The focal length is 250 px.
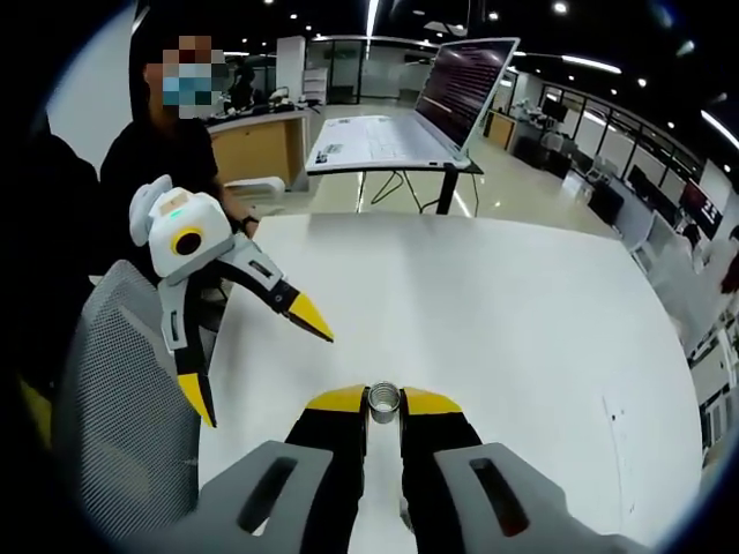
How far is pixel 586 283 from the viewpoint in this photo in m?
0.404

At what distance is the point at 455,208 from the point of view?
211.9 centimetres

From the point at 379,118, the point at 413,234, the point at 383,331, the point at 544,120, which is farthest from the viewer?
the point at 544,120

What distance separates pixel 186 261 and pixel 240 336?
0.528 ft

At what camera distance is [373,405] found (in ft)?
0.353

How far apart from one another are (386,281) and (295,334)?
0.154m

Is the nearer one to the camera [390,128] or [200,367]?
[200,367]

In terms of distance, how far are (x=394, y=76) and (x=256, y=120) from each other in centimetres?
445.4

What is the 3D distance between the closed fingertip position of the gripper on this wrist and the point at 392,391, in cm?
1.4

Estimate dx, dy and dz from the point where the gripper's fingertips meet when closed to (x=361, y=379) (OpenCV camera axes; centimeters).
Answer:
(-2.3, 4.9, 13.6)

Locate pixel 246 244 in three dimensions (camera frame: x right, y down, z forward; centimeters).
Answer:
(-12.4, -3.5, 20.2)

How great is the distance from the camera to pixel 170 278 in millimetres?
148

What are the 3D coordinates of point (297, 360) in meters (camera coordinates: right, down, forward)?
(-0.097, 0.094, 0.269)

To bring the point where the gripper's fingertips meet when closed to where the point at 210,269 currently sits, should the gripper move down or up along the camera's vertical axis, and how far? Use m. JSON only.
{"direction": "up", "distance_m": 0.073}

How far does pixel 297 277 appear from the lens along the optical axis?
0.356 m

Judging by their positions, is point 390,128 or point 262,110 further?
point 262,110

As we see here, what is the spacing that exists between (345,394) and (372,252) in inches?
12.80

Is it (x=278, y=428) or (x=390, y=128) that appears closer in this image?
(x=278, y=428)

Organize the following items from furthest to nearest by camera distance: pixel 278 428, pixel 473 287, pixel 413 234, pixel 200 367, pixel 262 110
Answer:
pixel 262 110 → pixel 413 234 → pixel 473 287 → pixel 278 428 → pixel 200 367

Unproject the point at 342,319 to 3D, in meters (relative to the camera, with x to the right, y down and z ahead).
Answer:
(-0.048, 0.049, 0.315)

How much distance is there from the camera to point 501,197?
2.432m

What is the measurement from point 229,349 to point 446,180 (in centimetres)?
59.9

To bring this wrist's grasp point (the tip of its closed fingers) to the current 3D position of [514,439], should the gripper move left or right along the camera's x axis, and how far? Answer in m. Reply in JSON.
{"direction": "right", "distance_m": 0.156}

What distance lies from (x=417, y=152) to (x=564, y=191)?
4.477m

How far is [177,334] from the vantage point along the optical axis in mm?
151

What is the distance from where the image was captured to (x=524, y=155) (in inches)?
145.18

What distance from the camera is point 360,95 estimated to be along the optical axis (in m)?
4.387
